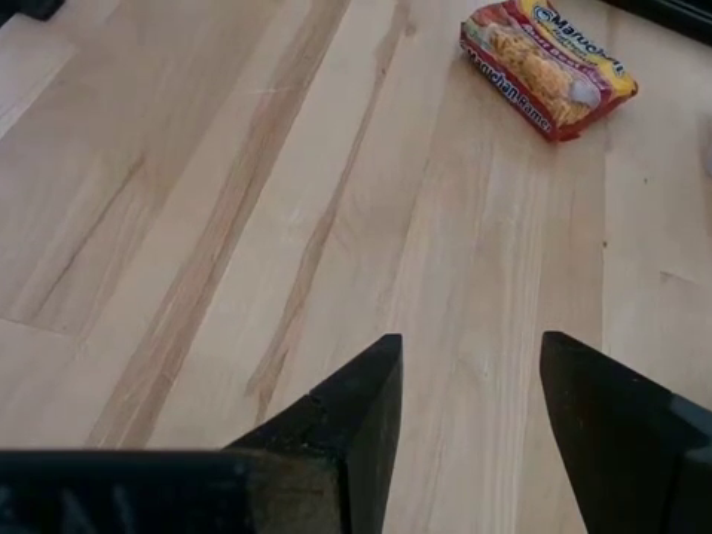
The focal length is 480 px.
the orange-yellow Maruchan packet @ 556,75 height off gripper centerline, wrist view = 65 mm up
